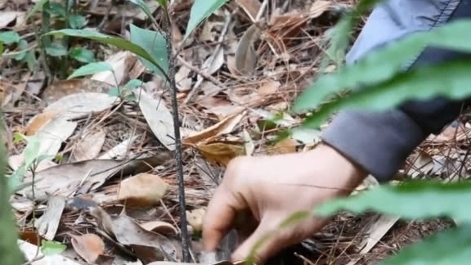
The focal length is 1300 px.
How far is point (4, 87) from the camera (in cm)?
145.7
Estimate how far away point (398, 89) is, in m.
0.63
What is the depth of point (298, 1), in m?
1.55
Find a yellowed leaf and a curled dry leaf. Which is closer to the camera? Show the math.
Yellowed leaf: at (214, 130), depth ≈ 121.8 cm
Curled dry leaf: at (136, 237), depth ≈ 102.2 cm
Depths: 102.2 < 121.8
Closer to the camera: curled dry leaf
